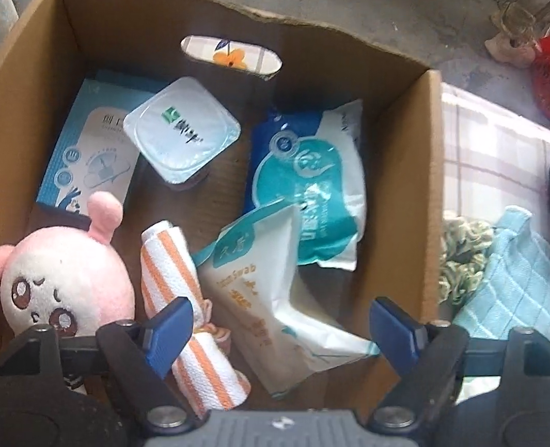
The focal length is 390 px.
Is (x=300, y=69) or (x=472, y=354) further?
(x=300, y=69)

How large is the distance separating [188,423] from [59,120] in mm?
304

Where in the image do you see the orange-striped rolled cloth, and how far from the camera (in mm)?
[175,271], 239 mm

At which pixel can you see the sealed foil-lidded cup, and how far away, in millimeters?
[183,136], 253 millimeters

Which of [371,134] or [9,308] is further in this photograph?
[371,134]

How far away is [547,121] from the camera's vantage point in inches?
42.46

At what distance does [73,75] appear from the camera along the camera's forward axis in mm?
281

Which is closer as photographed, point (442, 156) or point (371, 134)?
point (442, 156)

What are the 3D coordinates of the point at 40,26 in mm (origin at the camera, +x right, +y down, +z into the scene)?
(-165, -136, 208)

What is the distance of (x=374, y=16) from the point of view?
3.253 ft

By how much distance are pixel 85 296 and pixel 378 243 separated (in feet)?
0.646

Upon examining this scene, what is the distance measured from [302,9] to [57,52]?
861 mm

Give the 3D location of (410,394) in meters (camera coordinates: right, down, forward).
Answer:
(0.026, 0.033, 0.067)

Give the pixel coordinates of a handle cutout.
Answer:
[232,54]

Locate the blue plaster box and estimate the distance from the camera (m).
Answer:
(84, 157), 0.270 m

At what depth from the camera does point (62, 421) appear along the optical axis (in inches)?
2.13

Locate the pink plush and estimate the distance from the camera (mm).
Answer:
[66,281], 208 mm

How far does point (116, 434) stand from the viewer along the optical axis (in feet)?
0.178

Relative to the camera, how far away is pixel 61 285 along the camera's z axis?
0.206m

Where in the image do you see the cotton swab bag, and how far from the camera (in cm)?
(273, 301), 21.9 cm

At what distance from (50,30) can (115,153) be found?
0.111 metres

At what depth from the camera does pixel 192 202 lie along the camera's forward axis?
11.95 inches

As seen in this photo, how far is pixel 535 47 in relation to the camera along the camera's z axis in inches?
41.43
